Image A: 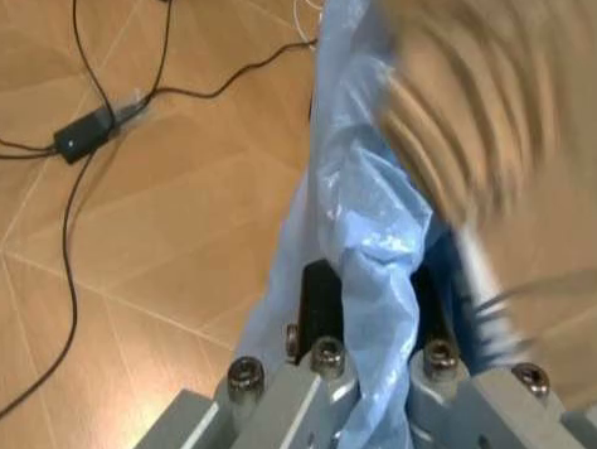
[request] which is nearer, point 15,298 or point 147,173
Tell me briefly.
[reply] Pretty sure it's point 15,298.
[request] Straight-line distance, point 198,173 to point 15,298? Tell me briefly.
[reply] Roughly 406 mm.
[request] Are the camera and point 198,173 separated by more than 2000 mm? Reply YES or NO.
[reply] NO.
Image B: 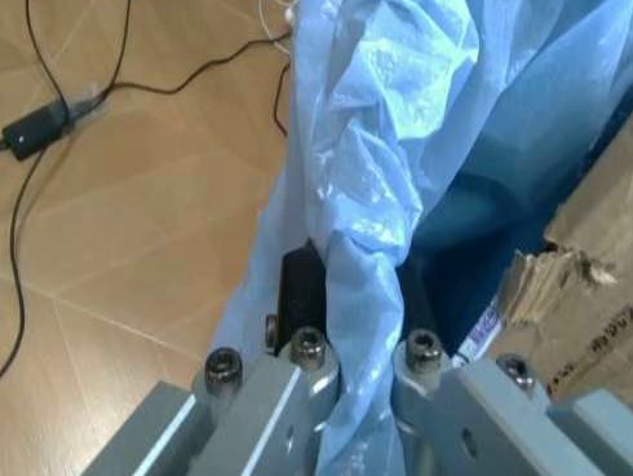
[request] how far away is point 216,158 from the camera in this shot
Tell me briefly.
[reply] About 1017 mm from the camera.
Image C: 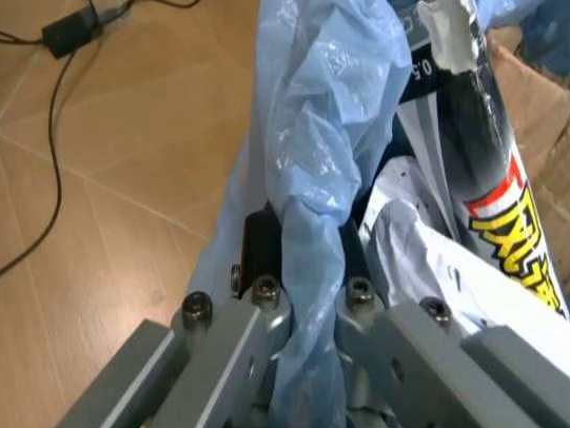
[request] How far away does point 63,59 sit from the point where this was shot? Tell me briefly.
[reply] The depth is 770 mm.
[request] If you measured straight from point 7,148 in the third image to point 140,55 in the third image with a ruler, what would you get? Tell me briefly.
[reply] Just about 337 mm.
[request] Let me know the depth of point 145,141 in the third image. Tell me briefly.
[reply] Somewhere near 789 mm.
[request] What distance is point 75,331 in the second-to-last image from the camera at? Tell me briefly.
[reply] Point 75,331 in the second-to-last image sits about 768 mm away.
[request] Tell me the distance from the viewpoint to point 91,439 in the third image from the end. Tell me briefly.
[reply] Point 91,439 in the third image from the end sits about 742 mm away.
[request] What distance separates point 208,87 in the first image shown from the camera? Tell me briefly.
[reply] 1101 mm.
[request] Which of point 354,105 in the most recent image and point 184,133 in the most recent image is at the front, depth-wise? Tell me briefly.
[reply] Point 354,105 in the most recent image is closer to the camera.
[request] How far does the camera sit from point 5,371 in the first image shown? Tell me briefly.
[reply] Depth: 751 mm.
